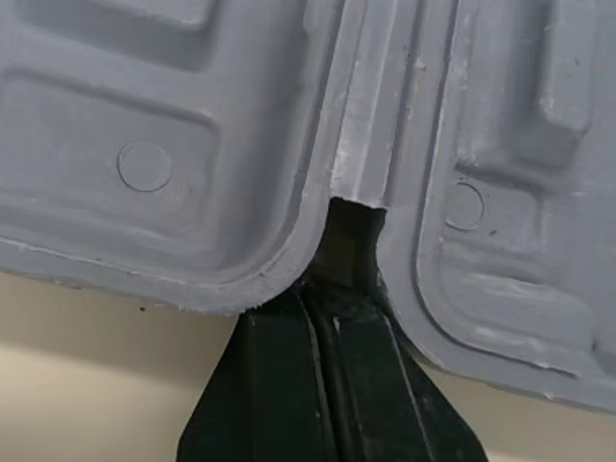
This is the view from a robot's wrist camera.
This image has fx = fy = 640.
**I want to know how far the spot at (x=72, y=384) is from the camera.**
0.090 m

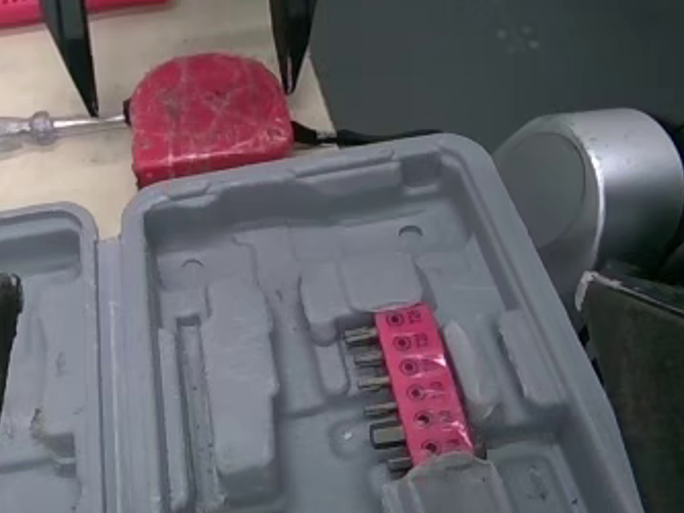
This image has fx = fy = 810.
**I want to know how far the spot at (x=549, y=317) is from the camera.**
0.224 m

